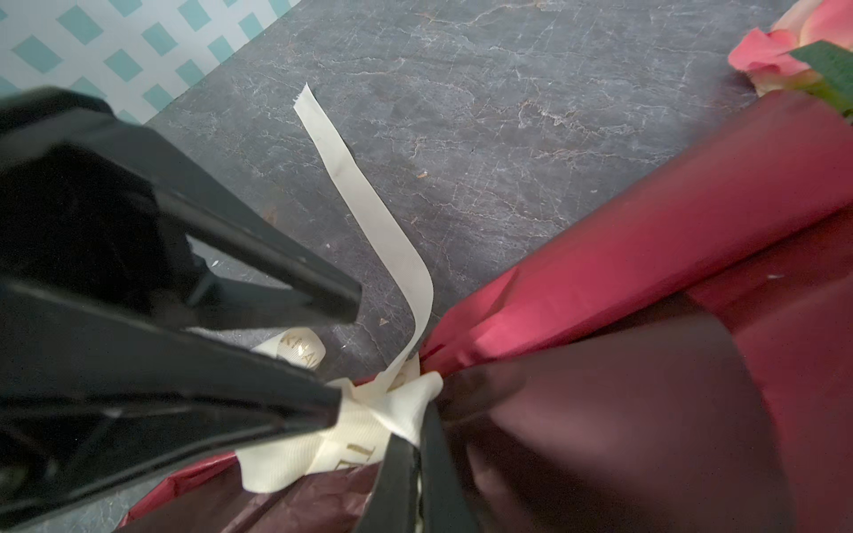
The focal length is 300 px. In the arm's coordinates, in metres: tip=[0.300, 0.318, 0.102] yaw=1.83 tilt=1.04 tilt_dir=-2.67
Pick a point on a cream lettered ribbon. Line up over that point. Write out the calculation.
Cream lettered ribbon: pixel (401, 402)
Spot straight below the gripper: (471, 433)
Gap right in the image: about -0.002 m
Gap up in the image: about 0.006 m
Image right, in the arm's axes = (cos(yaw), sin(yaw)) = (cos(1.83), sin(1.83)) = (-0.256, 0.967)
Image up, in the arm's axes = (-sin(yaw), cos(yaw)) = (-0.967, -0.256)
Move = gap right * image right + gap up * image up = -0.002 * (-0.256, 0.967) + 0.006 * (-0.967, -0.256) = (-0.005, -0.003) m
Goal = tip + move = (0.300, 0.318) + (-0.005, -0.003) = (0.295, 0.315) m
Length of the move = sqrt((-0.005)^2 + (-0.003)^2) = 0.006 m
Lined up to begin with (within 0.02 m)? 0.006 < 0.02, so yes
